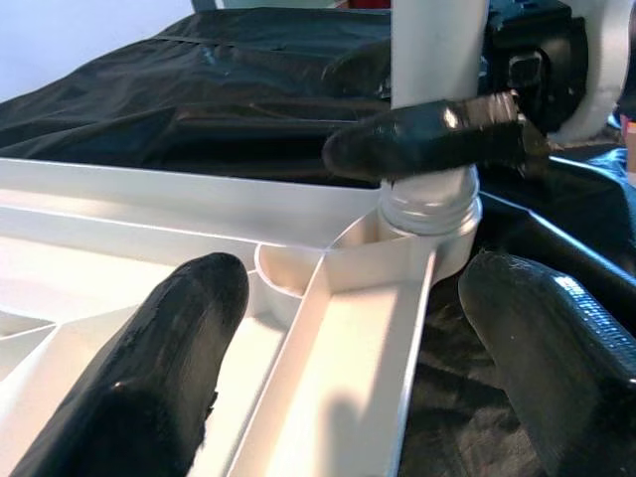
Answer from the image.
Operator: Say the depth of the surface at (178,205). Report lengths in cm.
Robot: Approximately 26.5 cm.
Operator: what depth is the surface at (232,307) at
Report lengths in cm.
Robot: Approximately 8.9 cm.
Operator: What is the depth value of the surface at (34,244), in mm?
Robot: Approximately 272 mm.
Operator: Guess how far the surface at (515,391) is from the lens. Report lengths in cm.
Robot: Approximately 8.0 cm.
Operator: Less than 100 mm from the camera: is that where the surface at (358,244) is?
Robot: No.
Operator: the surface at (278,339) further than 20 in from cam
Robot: No.
